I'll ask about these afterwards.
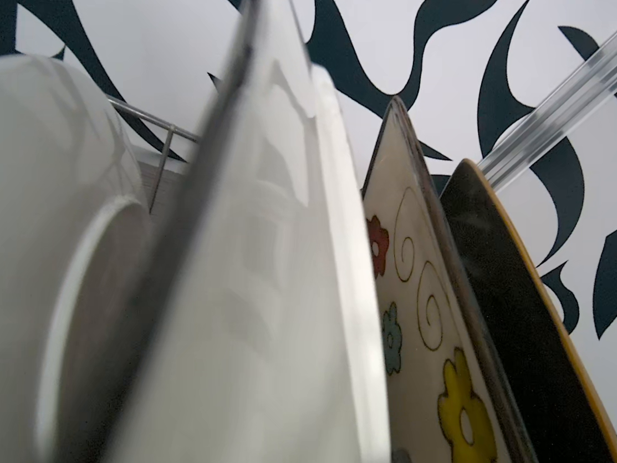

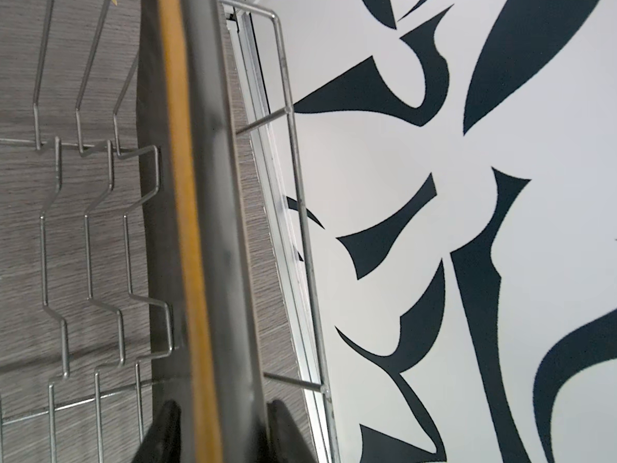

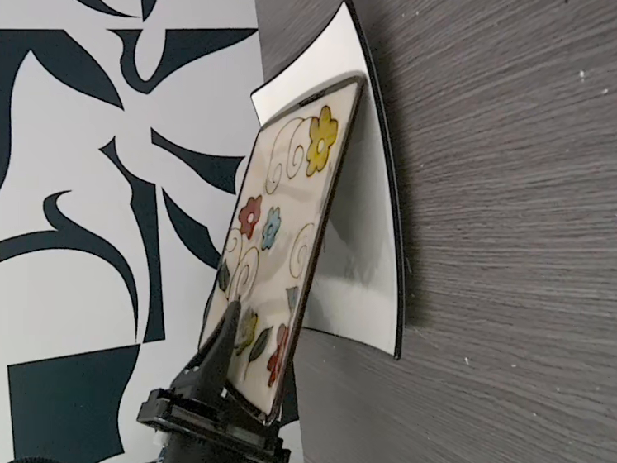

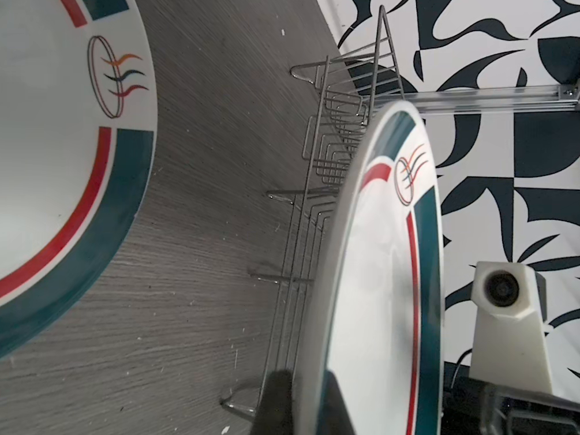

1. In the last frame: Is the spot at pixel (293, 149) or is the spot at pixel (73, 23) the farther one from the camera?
spot at pixel (293, 149)
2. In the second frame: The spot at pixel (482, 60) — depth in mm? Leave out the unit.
269
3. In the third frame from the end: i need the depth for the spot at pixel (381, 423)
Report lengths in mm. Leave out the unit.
380
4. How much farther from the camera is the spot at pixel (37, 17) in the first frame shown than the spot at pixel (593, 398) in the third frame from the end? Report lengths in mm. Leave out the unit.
59
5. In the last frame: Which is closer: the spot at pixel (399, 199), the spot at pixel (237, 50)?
spot at pixel (399, 199)
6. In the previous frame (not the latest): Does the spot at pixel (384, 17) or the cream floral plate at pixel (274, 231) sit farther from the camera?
cream floral plate at pixel (274, 231)
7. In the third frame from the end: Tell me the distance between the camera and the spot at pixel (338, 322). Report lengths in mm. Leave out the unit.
396
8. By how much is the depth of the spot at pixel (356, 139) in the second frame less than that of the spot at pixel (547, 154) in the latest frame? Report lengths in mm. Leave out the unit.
368
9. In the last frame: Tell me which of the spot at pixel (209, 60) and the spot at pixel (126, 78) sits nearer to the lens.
spot at pixel (126, 78)
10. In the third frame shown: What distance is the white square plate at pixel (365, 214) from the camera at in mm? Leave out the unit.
383
